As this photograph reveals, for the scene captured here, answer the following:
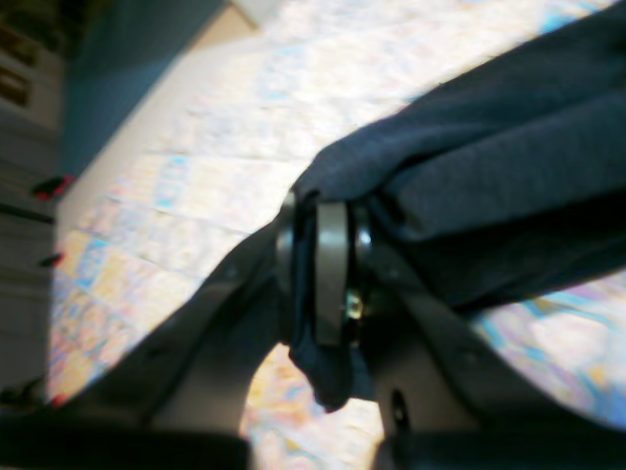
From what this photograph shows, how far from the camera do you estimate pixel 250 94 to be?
1.562 feet

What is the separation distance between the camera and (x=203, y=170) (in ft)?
1.655

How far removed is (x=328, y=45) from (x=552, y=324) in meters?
0.357

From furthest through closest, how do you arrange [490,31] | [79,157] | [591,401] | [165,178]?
[79,157] → [165,178] → [490,31] → [591,401]

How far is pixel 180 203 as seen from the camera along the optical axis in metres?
0.525

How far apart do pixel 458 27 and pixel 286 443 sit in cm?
40.1

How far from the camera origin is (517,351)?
0.221m

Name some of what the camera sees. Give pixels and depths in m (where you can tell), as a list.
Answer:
- table [236, 183]: 0.449 m
- t-shirt [550, 170]

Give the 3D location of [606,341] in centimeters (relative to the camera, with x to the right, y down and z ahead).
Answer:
(16.9, 6.2, 19.7)

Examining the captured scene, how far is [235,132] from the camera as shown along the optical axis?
47.7 cm

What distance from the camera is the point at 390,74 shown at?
33.7 centimetres

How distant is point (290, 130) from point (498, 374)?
384 millimetres

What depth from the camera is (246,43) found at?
51.1 cm

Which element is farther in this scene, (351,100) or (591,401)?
(351,100)

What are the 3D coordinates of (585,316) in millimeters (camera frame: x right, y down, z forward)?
(162, 48, 205)

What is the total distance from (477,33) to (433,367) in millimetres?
323

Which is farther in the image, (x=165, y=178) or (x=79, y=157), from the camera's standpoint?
(x=79, y=157)

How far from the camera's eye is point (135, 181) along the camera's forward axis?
0.637 meters
